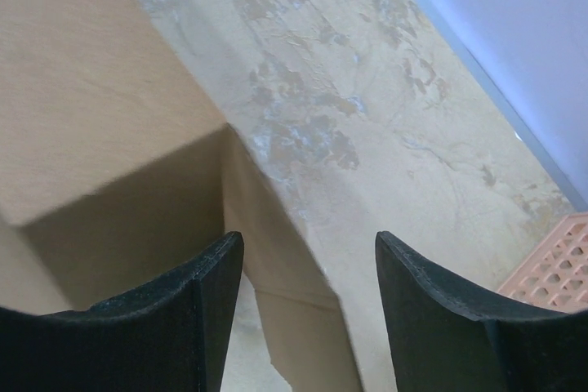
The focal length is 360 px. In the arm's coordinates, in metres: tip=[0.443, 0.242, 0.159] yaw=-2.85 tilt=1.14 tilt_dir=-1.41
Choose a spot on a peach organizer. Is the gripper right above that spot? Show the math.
Peach organizer: at (585, 269)
Going straight down, the gripper lands at: (259, 259)
Gap right in the picture ≈ 0.272 m
Gap up in the picture ≈ -0.009 m
Picture right, in the arm's axes = (cos(yaw), sin(yaw)) = (cos(-2.85), sin(-2.85)) = (-0.958, -0.287)
Picture up, in the arm's axes = (-sin(yaw), cos(yaw)) = (0.287, -0.958)
Move = gap right · picture right + gap up · picture up = 0.272 · (-0.958, -0.287) + (-0.009) · (0.287, -0.958) = (-0.263, -0.069) m
New position = tip + move = (0.443, 0.242) + (-0.263, -0.069) = (0.180, 0.173) m
Distance to move = √((-0.263)² + (-0.069)²) = 0.272 m
Lined up (within 0.02 m)? 0.272 ≥ 0.02, so no
